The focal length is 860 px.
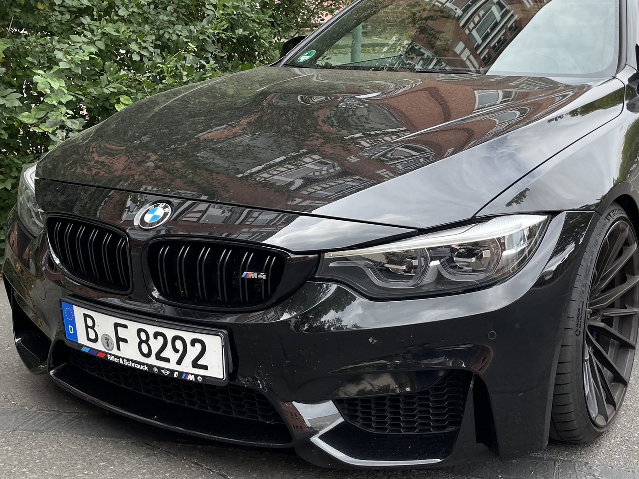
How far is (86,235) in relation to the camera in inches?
99.4

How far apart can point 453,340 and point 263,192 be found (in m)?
0.63

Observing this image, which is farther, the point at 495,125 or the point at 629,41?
the point at 629,41

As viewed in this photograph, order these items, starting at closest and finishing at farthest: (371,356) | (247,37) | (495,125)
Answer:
(371,356)
(495,125)
(247,37)

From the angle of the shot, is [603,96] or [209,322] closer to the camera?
[209,322]

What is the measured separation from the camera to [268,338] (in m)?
2.18

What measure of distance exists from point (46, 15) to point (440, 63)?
6.76 feet

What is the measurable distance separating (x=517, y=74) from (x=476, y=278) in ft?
4.21

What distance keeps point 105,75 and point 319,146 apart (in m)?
2.19

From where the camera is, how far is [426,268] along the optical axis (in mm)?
2128

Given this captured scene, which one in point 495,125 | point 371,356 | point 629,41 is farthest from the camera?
point 629,41

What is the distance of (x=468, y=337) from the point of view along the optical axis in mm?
2126

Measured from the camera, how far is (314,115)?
2788 mm

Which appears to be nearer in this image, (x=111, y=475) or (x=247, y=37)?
(x=111, y=475)

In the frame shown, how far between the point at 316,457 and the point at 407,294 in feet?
1.65

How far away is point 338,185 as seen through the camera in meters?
2.25

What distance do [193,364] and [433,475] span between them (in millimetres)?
822

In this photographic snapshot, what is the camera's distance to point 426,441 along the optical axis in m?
2.25

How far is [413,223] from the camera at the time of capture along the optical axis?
214 centimetres

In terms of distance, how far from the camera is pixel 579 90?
291 cm

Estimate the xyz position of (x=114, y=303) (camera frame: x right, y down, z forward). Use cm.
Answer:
(-56, 17, 241)

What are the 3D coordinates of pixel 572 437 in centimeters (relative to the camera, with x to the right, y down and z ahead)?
(76, 59, 254)

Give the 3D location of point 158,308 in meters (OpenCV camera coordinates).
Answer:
(-0.42, 0.18, 2.33)
